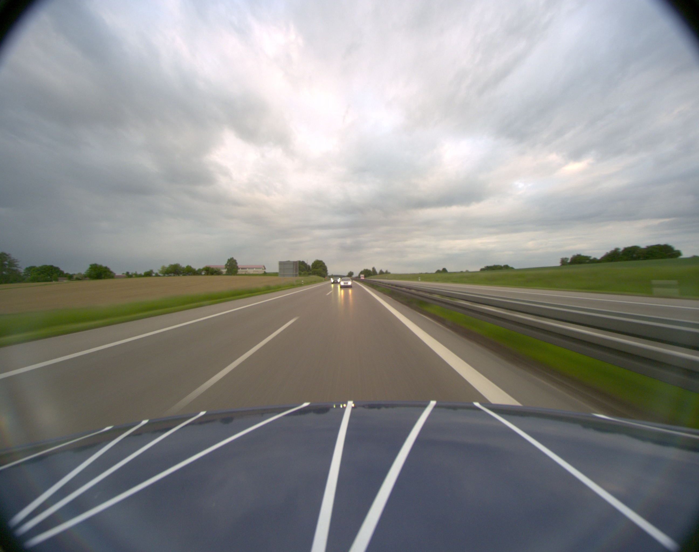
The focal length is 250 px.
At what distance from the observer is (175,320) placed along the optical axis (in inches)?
415

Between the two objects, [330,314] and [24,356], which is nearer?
[24,356]

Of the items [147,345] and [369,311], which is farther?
[369,311]

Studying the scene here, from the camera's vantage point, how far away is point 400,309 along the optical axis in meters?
11.5

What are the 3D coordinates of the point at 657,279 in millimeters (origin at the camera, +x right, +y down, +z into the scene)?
(23842, 17, 19113)

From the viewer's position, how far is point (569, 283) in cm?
2371

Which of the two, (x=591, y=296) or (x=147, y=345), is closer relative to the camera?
(x=147, y=345)

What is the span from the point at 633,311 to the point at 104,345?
1997 centimetres

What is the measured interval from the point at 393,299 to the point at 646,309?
11947mm

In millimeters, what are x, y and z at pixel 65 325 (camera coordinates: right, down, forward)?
(-11208, 1837, 9641)

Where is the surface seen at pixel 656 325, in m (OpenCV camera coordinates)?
(10.40, 1.59, 8.36)

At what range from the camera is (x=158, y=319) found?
437 inches

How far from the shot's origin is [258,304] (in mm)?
15642

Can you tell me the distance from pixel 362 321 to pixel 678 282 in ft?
80.3

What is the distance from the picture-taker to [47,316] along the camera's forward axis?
9.31 metres

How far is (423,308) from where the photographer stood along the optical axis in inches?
453

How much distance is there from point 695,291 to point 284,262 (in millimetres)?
49884

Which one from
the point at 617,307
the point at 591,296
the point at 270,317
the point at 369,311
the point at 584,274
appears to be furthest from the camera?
the point at 584,274

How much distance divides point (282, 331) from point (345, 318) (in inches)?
111

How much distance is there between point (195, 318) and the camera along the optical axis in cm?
1080

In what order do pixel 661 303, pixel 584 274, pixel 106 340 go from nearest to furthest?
pixel 106 340
pixel 661 303
pixel 584 274

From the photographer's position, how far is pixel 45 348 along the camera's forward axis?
6586 millimetres

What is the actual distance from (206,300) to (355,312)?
13.8 metres
